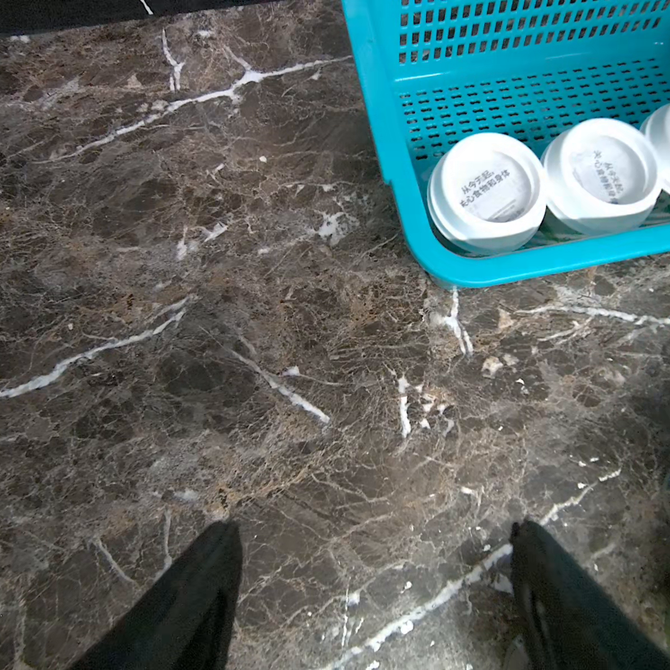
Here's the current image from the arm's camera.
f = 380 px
**Question:** What's the tool-frame vertical offset between the gripper's line and the turquoise basket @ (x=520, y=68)?
**Answer:** Up: 130 millimetres

**Question:** Distance of the yogurt cup @ (x=487, y=180) from the gripper fingertips?
**Answer:** 201 millimetres

**Question:** With 800 millimetres more along my pointing direction, would I still be short of the turquoise basket? Return a boolean.
**Answer:** False

**Question:** Where does the turquoise basket sit, left or right, with respect to the gripper?
**Answer:** Right

